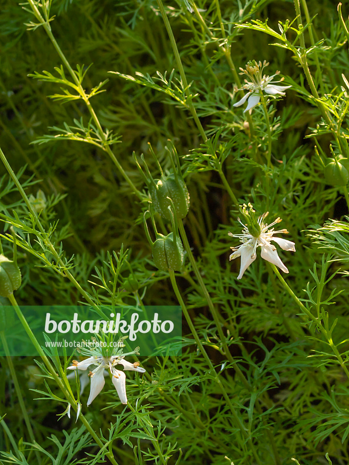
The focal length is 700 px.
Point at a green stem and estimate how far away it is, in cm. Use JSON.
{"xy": [210, 303], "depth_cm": 28.4}
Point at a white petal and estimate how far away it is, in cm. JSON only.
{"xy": [96, 384], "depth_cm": 24.6}
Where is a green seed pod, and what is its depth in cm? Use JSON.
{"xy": [167, 186], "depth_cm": 25.9}
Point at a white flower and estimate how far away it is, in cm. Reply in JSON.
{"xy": [100, 373], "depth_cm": 25.0}
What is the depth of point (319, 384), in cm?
33.0
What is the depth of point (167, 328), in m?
0.352
